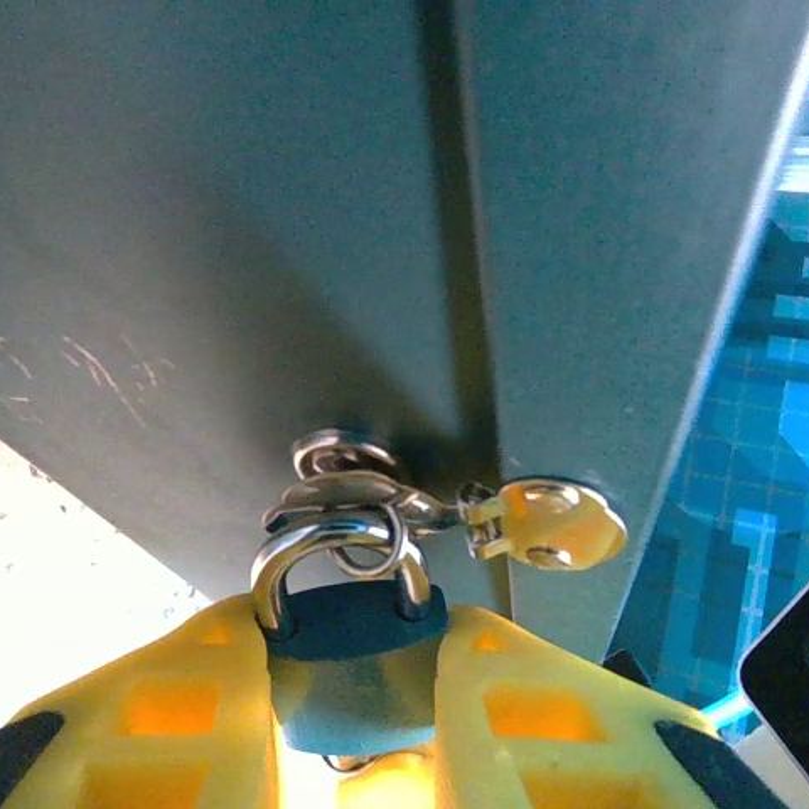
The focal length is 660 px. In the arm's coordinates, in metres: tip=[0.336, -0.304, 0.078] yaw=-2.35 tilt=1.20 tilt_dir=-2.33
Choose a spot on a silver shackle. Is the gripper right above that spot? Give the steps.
Silver shackle: pixel (359, 526)
Spot straight below the gripper: (17, 537)
Error right in the picture ~ -0.008 m (as if seen from straight overhead; perspective puts the point's pixel right of the landing spot)
Error up in the picture ~ 0.027 m
Picture right, in the arm's axes = (cos(yaw), sin(yaw)) = (cos(-2.35), sin(-2.35)) = (-0.703, -0.711)
Picture up, in the arm's axes = (-sin(yaw), cos(yaw)) = (0.711, -0.703)
Move = error right * picture right + error up * picture up = -0.008 * (-0.703, -0.711) + 0.027 * (0.711, -0.703) = (0.025, -0.013) m
Goal = tip + move = (0.336, -0.304) + (0.025, -0.013) = (0.361, -0.317) m
Length of the move = sqrt(0.025**2 + (-0.013)**2) = 0.028 m
Lined up (within 0.02 m)? 0.028 >= 0.02, so no
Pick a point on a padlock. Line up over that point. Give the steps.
Padlock: pixel (353, 648)
Spot straight below the gripper: (17, 537)
Error right in the picture ~ -0.011 m (as if seen from straight overhead; perspective puts the point's pixel right of the landing spot)
Error up in the picture ~ 0.011 m (as if seen from straight overhead; perspective puts the point's pixel below the landing spot)
Picture right, in the arm's axes = (cos(yaw), sin(yaw)) = (cos(-2.35), sin(-2.35)) = (-0.703, -0.711)
Picture up, in the arm's axes = (-sin(yaw), cos(yaw)) = (0.711, -0.703)
Move = error right * picture right + error up * picture up = -0.011 * (-0.703, -0.711) + 0.011 * (0.711, -0.703) = (0.016, 0.000) m
Goal = tip + move = (0.336, -0.304) + (0.016, 0.000) = (0.352, -0.304) m
Length of the move = sqrt(0.016**2 + 0.000**2) = 0.016 m
Lined up before moving (within 0.02 m)? 0.016 < 0.02, so yes
